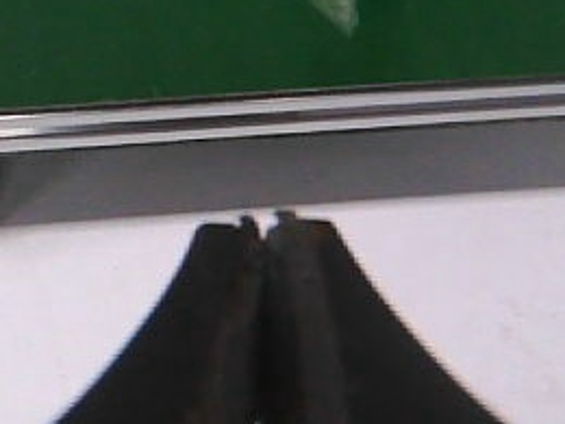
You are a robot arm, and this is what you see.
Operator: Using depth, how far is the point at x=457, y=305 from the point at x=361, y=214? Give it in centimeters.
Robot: Roughly 4.7 cm in a straight line.
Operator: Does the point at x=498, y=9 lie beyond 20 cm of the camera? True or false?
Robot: true
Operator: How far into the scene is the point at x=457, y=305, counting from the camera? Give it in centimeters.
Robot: I'd say 38.4 cm.
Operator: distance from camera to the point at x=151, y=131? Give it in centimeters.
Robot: The camera is 34.2 cm from the point at x=151, y=131.
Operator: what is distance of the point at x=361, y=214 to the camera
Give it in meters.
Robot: Somewhere near 0.400 m.
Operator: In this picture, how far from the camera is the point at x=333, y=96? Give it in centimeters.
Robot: The depth is 34.0 cm.
